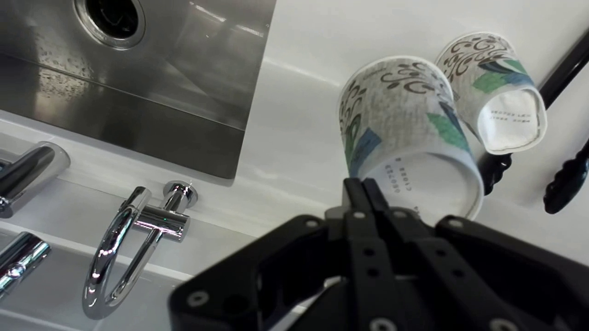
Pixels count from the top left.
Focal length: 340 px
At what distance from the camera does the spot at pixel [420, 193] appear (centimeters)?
approximately 18.6 cm

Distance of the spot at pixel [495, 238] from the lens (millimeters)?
approximately 112 mm

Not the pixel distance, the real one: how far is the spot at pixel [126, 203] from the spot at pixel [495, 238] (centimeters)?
approximately 32.1 cm

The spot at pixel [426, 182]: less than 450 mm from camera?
yes

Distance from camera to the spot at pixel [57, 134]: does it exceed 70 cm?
no

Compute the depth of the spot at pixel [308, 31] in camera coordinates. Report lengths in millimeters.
approximately 369 mm

